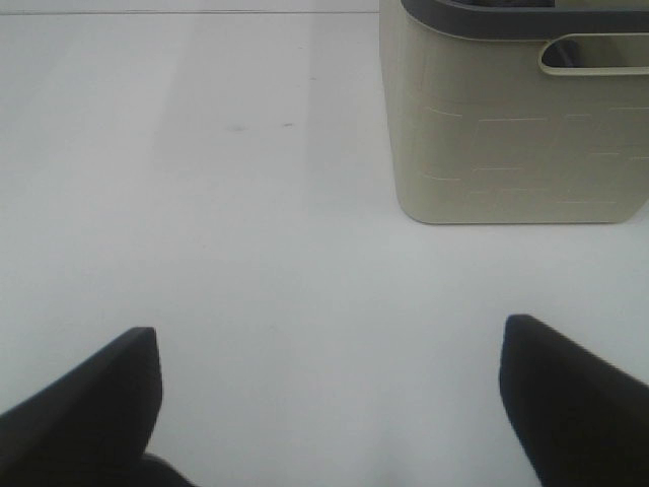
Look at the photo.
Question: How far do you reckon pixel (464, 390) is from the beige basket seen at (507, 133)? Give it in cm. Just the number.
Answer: 18.0

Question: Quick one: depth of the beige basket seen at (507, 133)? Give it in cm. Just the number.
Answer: 35.3

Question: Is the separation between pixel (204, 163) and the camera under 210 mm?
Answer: nope

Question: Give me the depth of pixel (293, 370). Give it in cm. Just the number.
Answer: 36.3

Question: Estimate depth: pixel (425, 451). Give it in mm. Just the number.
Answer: 327

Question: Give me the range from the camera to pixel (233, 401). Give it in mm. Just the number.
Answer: 350

